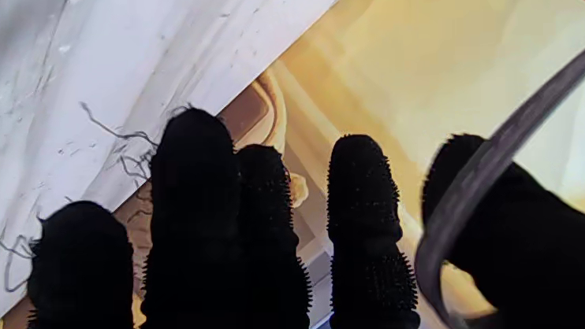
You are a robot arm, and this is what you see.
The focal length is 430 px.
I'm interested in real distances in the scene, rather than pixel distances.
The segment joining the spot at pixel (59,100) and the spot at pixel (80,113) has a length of 3.0 centimeters.
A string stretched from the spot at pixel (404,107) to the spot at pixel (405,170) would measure 6.7 centimeters.
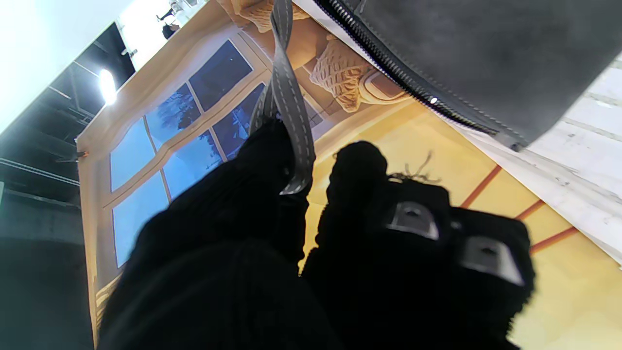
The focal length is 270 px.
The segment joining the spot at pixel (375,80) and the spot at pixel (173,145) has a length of 64.4 centimeters.
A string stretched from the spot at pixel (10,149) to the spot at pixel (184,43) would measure 212.2 centimeters.
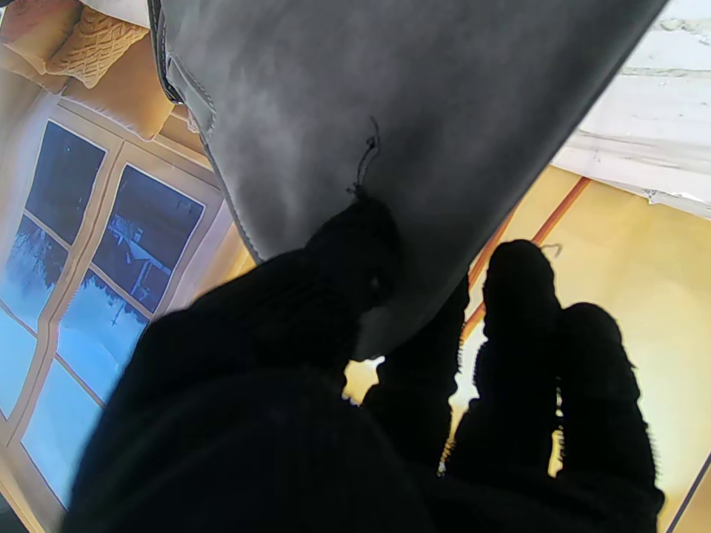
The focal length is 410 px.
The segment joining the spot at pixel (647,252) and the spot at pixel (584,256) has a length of 6.8 centimeters.
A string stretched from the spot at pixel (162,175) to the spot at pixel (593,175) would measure 69.8 centimeters.
